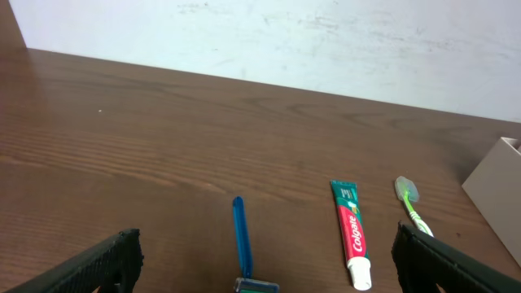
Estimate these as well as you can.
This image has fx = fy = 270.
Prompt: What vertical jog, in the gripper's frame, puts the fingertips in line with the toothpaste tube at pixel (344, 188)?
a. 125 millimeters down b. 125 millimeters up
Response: a. 125 millimeters down

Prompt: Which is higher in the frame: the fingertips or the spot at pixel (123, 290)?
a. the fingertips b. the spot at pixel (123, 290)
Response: a. the fingertips

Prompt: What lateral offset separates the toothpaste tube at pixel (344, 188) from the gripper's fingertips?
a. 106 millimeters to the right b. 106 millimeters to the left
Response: a. 106 millimeters to the right

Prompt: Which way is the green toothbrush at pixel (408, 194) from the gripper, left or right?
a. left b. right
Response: b. right

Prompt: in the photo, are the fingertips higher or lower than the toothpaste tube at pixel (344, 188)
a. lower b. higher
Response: a. lower

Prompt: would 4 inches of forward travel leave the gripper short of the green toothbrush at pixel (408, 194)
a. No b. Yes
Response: b. Yes

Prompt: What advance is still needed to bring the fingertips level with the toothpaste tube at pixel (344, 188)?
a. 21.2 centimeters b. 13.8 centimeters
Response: a. 21.2 centimeters

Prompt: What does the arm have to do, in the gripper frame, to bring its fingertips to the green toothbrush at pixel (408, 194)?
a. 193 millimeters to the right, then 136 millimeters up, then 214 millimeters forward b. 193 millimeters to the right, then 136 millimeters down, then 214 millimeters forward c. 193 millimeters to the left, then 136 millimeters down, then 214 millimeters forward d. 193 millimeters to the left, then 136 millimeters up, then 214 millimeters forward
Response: b. 193 millimeters to the right, then 136 millimeters down, then 214 millimeters forward

